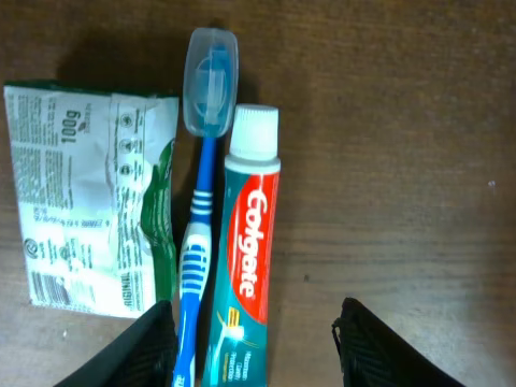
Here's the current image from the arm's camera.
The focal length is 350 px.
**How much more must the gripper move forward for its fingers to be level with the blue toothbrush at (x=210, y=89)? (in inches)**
2.0 inches

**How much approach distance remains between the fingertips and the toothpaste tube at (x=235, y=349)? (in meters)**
0.037 meters

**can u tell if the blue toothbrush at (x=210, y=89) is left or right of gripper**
Left

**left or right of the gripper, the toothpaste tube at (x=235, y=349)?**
Left

